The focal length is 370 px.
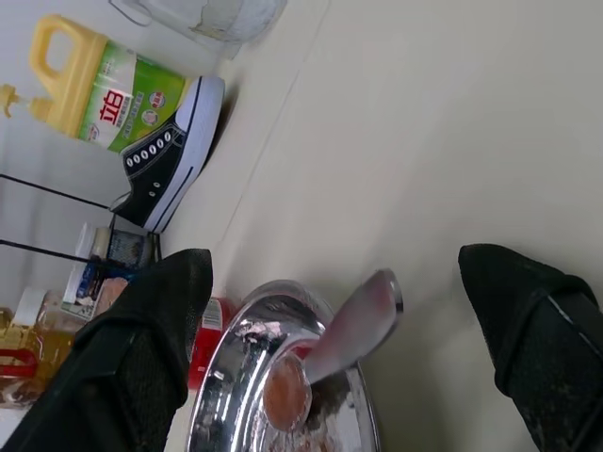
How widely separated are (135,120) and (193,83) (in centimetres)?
13.8

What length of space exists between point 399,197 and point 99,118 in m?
0.472

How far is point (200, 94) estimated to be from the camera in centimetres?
39.2

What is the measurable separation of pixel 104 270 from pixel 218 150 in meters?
0.208

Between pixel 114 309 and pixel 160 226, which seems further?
pixel 160 226

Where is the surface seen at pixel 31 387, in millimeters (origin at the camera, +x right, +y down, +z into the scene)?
(-349, 212, 486)

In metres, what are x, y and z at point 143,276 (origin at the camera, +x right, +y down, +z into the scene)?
(-0.032, 0.010, 0.079)

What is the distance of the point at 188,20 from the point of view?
1.449 ft

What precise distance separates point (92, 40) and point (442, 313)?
51.5 centimetres

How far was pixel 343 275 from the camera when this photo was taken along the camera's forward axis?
160 millimetres

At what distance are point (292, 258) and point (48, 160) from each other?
21.11 inches

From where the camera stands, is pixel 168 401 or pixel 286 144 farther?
pixel 286 144

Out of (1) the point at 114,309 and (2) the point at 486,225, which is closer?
(1) the point at 114,309

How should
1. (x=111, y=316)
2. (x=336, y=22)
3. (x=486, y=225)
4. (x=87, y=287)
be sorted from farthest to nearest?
(x=87, y=287) → (x=336, y=22) → (x=486, y=225) → (x=111, y=316)

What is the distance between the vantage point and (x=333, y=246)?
17.2 centimetres

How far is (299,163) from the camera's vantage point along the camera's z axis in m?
0.230

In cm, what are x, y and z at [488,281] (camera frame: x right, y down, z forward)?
(4.2, 1.2, 8.1)

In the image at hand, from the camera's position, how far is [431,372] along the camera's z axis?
0.106 meters

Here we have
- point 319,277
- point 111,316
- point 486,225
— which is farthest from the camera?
point 319,277

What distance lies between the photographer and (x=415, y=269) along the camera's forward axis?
12.4 centimetres

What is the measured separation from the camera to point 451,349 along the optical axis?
0.103 metres

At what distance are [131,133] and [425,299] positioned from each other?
494 millimetres

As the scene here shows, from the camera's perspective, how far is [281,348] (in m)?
0.170
